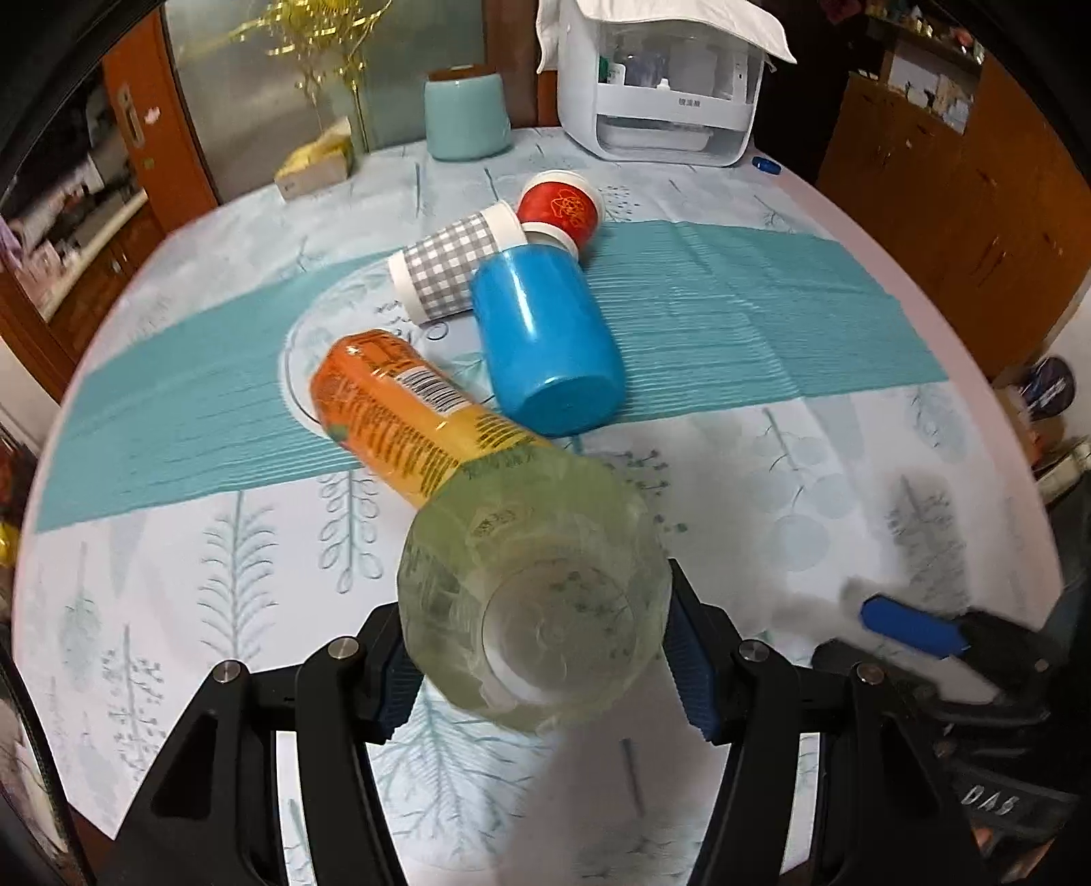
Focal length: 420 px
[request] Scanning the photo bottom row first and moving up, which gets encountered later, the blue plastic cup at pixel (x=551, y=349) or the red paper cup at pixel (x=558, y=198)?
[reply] the red paper cup
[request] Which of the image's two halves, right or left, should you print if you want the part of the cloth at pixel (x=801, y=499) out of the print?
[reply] left
